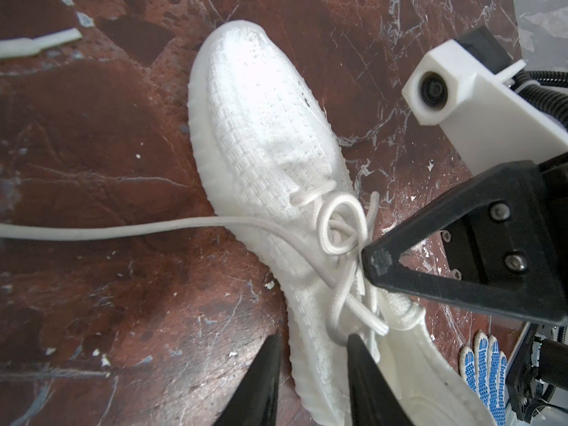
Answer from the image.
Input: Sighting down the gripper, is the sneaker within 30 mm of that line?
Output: no
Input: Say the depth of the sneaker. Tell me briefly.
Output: The sneaker appears at a camera distance of 117 mm.
